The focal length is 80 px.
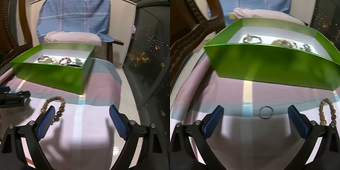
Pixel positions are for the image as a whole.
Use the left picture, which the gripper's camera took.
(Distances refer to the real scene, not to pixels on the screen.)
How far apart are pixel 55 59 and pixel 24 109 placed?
0.18 metres

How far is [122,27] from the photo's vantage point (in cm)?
77.6

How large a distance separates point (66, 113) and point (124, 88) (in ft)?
2.91

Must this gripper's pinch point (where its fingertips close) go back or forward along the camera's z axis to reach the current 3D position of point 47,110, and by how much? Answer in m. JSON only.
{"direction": "back", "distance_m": 0.035}

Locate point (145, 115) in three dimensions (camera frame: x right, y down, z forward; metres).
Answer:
(0.537, 0.262, 0.517)

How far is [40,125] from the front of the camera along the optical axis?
6.6cm

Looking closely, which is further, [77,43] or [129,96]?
[129,96]

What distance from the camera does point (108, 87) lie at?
0.697 ft

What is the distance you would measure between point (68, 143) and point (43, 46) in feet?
1.36

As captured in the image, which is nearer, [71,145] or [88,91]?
[71,145]

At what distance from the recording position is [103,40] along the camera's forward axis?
74.4cm

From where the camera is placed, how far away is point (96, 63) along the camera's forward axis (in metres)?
0.31

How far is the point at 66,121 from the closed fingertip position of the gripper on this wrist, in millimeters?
50

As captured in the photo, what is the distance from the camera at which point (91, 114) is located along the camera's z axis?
156mm

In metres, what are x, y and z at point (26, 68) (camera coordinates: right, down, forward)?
(-0.166, -0.047, 0.180)

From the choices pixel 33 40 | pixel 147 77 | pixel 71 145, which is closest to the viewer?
pixel 71 145

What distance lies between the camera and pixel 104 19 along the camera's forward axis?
2.349 feet

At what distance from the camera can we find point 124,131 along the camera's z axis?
0.06m

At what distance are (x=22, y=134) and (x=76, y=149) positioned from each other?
0.09 metres

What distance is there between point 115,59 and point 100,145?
1219 millimetres

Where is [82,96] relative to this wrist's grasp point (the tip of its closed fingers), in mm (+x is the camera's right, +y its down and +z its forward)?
(-4, -10, 64)

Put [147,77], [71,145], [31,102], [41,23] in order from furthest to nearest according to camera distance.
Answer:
1. [41,23]
2. [147,77]
3. [31,102]
4. [71,145]

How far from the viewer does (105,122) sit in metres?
0.14

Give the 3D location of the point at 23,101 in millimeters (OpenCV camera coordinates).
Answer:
(-113, 31, 113)

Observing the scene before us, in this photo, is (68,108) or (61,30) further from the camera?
(61,30)

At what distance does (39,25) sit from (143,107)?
4.890ft

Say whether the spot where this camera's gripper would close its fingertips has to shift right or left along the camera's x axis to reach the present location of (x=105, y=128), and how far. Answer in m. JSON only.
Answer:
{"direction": "right", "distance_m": 0.043}
